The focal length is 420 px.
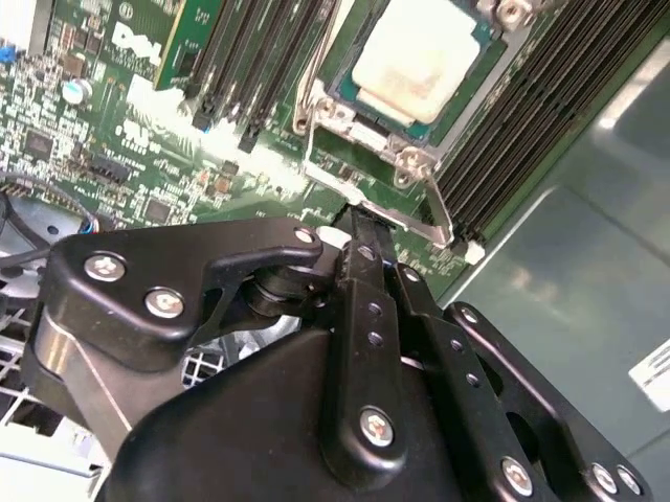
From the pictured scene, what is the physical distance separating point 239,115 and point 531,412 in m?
0.152

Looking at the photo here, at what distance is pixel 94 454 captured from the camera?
18.3cm

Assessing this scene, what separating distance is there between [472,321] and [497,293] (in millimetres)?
101

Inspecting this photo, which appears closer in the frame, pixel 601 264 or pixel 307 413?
pixel 307 413

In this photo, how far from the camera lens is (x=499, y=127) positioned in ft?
0.633

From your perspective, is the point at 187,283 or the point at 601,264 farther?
the point at 601,264

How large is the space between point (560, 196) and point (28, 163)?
25.3 centimetres

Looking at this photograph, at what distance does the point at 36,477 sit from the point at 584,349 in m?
0.241

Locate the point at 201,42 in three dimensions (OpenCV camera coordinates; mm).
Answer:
(-51, -80, 160)

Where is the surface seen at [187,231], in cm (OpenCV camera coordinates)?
(-3.2, -0.4, 9.2)

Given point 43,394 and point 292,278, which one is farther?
point 292,278

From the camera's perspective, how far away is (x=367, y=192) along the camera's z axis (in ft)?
0.687

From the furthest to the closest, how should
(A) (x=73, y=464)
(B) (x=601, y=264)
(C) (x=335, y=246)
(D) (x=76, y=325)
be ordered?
(A) (x=73, y=464)
(B) (x=601, y=264)
(C) (x=335, y=246)
(D) (x=76, y=325)

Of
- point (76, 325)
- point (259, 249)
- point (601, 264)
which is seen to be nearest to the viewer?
point (76, 325)

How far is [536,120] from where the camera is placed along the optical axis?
19.2 centimetres

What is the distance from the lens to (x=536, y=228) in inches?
8.01

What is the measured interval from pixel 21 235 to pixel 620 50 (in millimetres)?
293

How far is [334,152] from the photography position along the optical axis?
0.198m

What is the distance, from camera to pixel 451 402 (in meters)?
0.078

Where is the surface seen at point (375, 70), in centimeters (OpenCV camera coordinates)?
(1.8, -7.4, 17.2)

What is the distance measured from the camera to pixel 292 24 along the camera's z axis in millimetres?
167

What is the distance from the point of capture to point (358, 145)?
0.197 meters

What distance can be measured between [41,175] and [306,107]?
13.2cm
